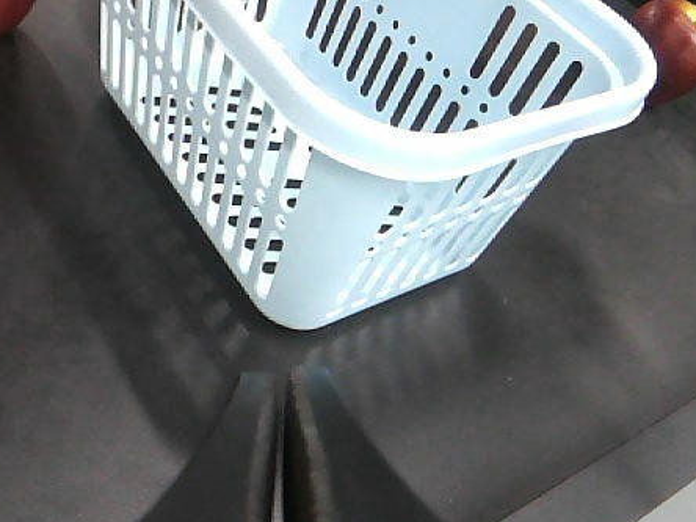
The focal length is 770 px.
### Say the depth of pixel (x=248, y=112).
321 millimetres

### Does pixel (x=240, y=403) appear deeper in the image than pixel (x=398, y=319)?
No

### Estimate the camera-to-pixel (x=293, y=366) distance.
376 millimetres

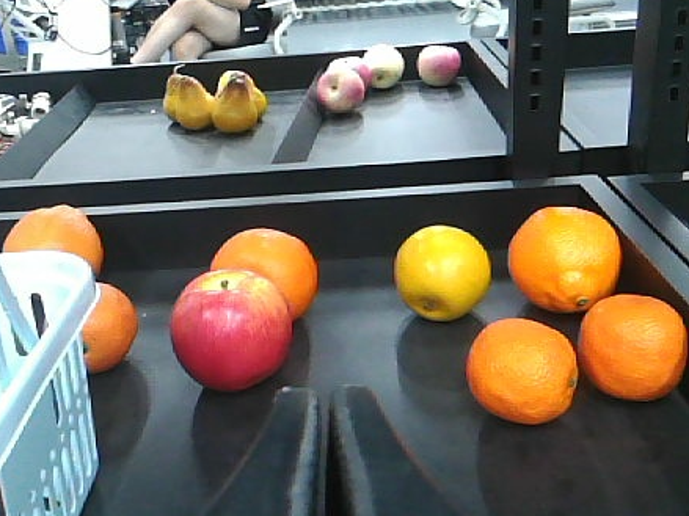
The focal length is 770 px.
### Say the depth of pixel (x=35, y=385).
383 millimetres

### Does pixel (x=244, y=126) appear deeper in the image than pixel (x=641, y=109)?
Yes

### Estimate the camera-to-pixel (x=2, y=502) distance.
379 millimetres

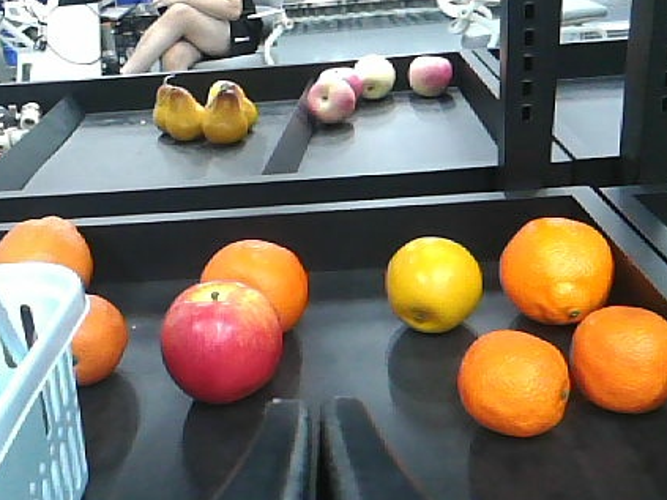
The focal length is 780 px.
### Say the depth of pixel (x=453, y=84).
1520 millimetres

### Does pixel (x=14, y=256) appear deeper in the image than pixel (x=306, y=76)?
No

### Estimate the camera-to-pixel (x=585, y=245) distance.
664 millimetres

